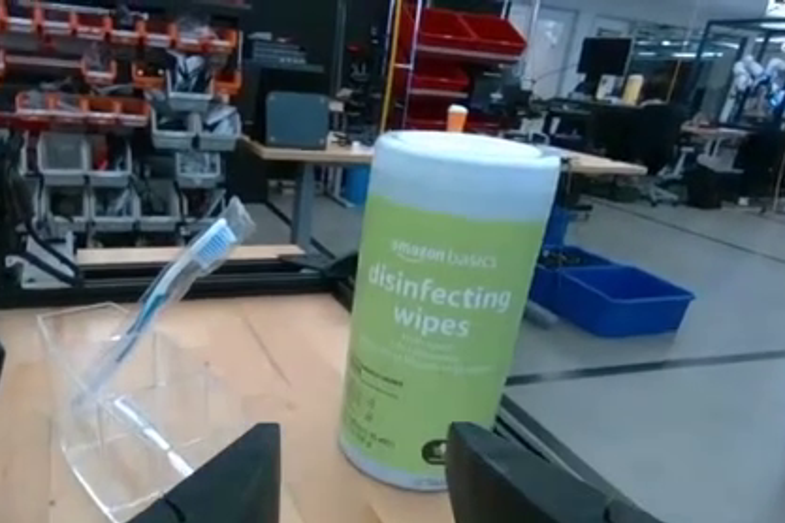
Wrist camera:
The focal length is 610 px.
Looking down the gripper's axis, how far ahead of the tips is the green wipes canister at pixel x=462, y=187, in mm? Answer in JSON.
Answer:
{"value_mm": 224}
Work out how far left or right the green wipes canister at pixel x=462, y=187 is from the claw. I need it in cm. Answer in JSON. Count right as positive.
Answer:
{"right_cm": 6.9}
